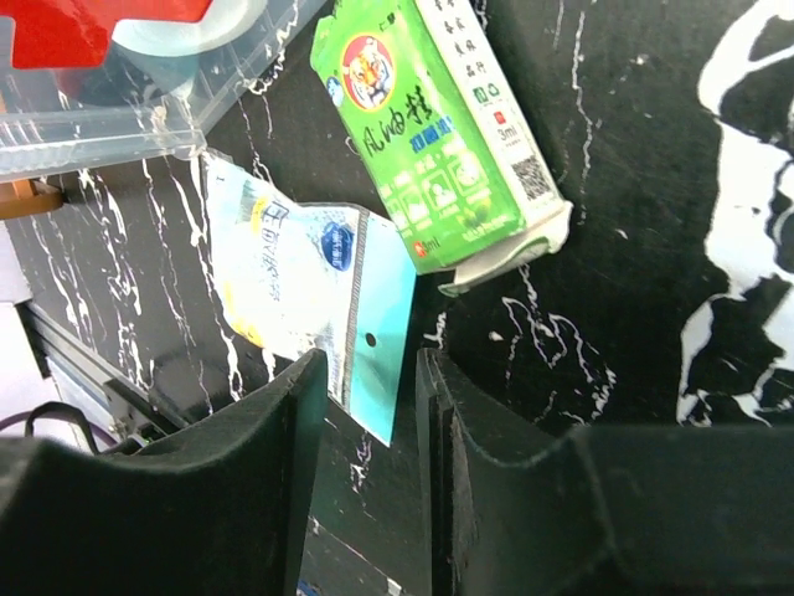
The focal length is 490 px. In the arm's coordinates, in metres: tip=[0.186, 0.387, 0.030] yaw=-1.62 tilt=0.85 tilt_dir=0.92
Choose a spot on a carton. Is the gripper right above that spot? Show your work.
Carton: pixel (434, 138)
Spot straight below the gripper: (384, 350)
Error right in the picture ≈ 0.027 m
Error up in the picture ≈ 0.067 m
Picture right, in the arm's axes = (cos(yaw), sin(yaw)) = (cos(-1.62), sin(-1.62)) = (-0.049, -0.999)
Picture up, in the arm's axes = (-sin(yaw), cos(yaw)) = (0.999, -0.049)
Move = error right × picture right + error up × picture up = 0.027 × (-0.049, -0.999) + 0.067 × (0.999, -0.049) = (0.066, -0.030) m
Goal = tip + move = (0.186, 0.387) + (0.066, -0.030) = (0.252, 0.357) m
Length of the move = √(0.066² + (-0.030)²) = 0.072 m
Lined up (within 0.02 m)? 0.072 ≥ 0.02, so no
